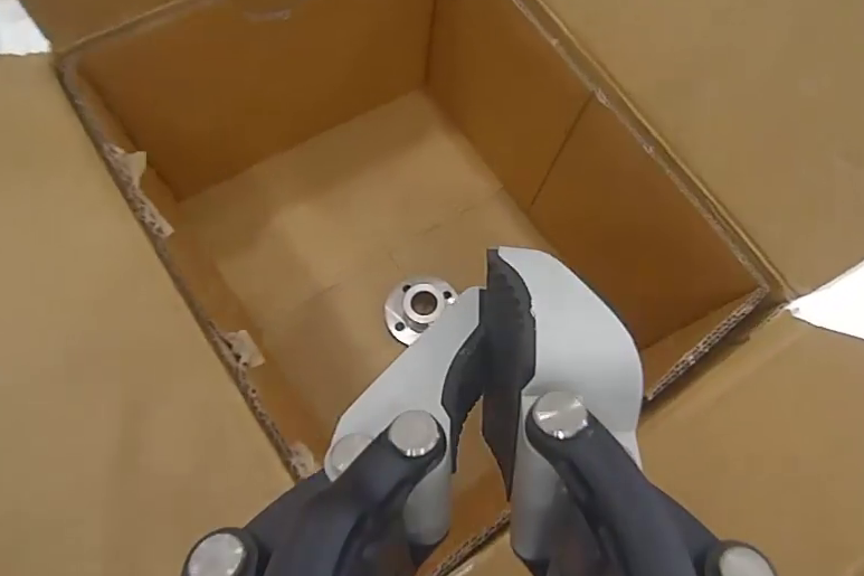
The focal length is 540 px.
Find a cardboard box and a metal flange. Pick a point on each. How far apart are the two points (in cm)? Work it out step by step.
Cardboard box: pixel (513, 57), depth ≈ 33.5 cm
Metal flange: pixel (415, 304), depth ≈ 39.5 cm
Difference in the image plane ≈ 17.2 cm
Depth difference = 39.5 − 33.5 = 6.0 cm
Distance = √(difference in the image plane² + depth difference²) = √(17.2² + 6.0²) = 18.2 cm
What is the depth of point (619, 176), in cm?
31.6
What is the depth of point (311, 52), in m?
0.341
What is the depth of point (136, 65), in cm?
27.4
